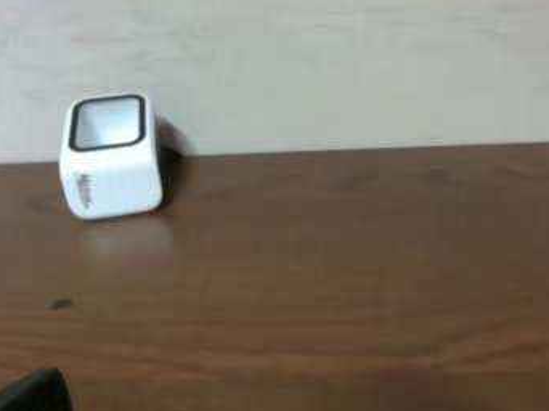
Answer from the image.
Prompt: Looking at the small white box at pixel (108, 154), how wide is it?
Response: approx. 8.6 centimetres

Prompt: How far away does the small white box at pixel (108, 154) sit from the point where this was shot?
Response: approx. 46.8 centimetres

